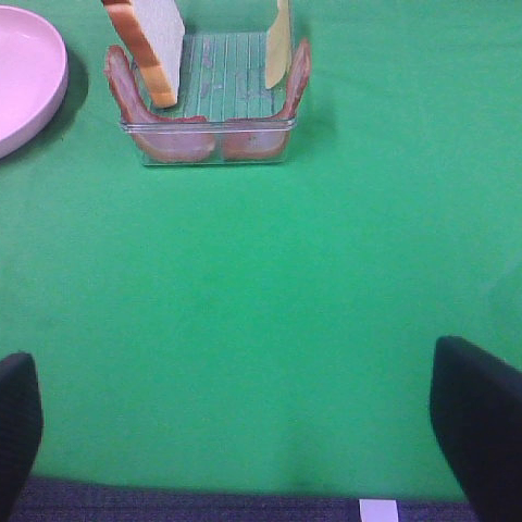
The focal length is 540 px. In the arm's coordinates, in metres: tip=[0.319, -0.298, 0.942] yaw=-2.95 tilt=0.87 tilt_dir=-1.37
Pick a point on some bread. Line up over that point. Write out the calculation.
Bread: at (148, 26)
Spot straight below the gripper: (224, 479)
Offset right in the image ≈ -0.059 m
Offset up in the image ≈ 0.323 m
Image right, in the arm's axes = (cos(yaw), sin(yaw)) = (cos(-2.95), sin(-2.95)) = (-0.982, -0.190)
Image up, in the arm's axes = (-sin(yaw), cos(yaw)) = (0.190, -0.982)
Move = offset right × image right + offset up × image up = -0.059 × (-0.982, -0.190) + 0.323 × (0.190, -0.982) = (0.119, -0.306) m
Goal = tip + move = (0.319, -0.298) + (0.119, -0.306) = (0.438, -0.604) m
Distance to move = √(0.119² + (-0.306)²) = 0.328 m
Lined up to begin with (within 0.02 m)? 0.328 ≥ 0.02, so no
